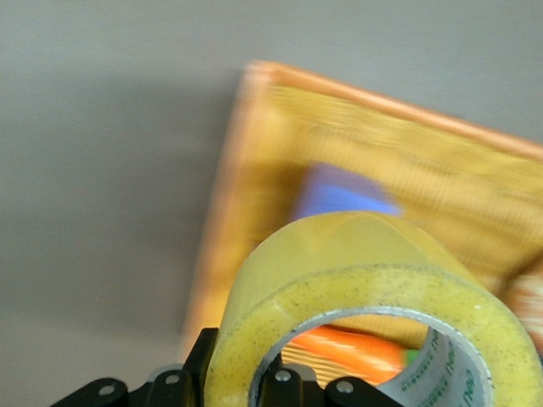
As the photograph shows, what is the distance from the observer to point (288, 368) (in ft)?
0.395

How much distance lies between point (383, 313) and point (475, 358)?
0.034 meters

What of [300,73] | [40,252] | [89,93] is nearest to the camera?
[300,73]

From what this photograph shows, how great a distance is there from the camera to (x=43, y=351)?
0.409 meters

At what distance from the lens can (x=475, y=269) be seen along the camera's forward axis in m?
0.350

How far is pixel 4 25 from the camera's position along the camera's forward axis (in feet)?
1.053

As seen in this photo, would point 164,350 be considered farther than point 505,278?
Yes

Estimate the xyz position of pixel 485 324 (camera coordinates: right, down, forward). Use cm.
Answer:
(6.4, 3.6, 10.9)

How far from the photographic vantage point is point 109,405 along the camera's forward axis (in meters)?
0.100

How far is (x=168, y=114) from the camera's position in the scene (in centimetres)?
33.2

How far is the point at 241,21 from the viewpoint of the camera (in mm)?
308

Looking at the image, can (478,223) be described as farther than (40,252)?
No

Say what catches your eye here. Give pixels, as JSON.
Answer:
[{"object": "tape", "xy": [374, 316]}]

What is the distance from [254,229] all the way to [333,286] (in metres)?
0.230

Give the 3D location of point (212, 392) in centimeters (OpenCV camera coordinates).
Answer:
(-2.0, 6.4, 12.0)

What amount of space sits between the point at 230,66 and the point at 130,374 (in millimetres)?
352

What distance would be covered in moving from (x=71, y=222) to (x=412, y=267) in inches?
14.06

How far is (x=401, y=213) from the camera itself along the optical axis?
339 mm
